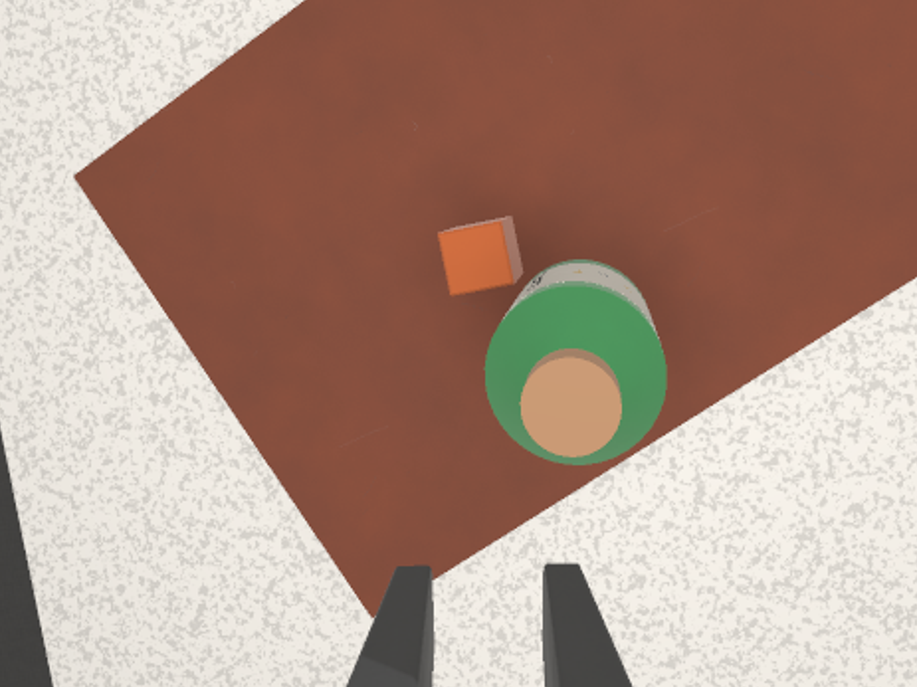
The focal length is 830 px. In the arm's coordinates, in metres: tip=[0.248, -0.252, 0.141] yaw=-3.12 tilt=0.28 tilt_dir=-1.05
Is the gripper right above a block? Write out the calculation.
Block: at (480, 256)
Going straight down, the gripper lands at: (542, 397)
Error right in the image ≈ -0.030 m
Error up in the image ≈ 0.034 m
Image right, in the arm's axes = (cos(yaw), sin(yaw)) = (cos(-3.12), sin(-3.12)) = (-1.000, -0.022)
Image up, in the arm's axes = (-sin(yaw), cos(yaw)) = (0.022, -1.000)
Move = error right × image right + error up × image up = -0.030 × (-1.000, -0.022) + 0.034 × (0.022, -1.000) = (0.031, -0.033) m
New position = tip + move = (0.248, -0.252) + (0.031, -0.033) = (0.279, -0.285) m
Length of the move = √(0.031² + (-0.033)²) = 0.045 m
Lined up (within 0.02 m)? 0.045 ≥ 0.02, so no
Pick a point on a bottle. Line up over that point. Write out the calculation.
Bottle: at (575, 365)
Going straight down, the gripper lands at: (542, 397)
Error right in the image ≈ 0.010 m
Error up in the image ≈ 0.010 m
Image right, in the arm's axes = (cos(yaw), sin(yaw)) = (cos(-3.12), sin(-3.12)) = (-1.000, -0.022)
Image up, in the arm's axes = (-sin(yaw), cos(yaw)) = (0.022, -1.000)
Move = error right × image right + error up × image up = 0.010 × (-1.000, -0.022) + 0.010 × (0.022, -1.000) = (-0.010, -0.010) m
New position = tip + move = (0.248, -0.252) + (-0.010, -0.010) = (0.238, -0.262) m
Length of the move = √((-0.010)² + (-0.010)²) = 0.014 m
Lined up to begin with (within 0.02 m)? 0.014 < 0.02, so yes
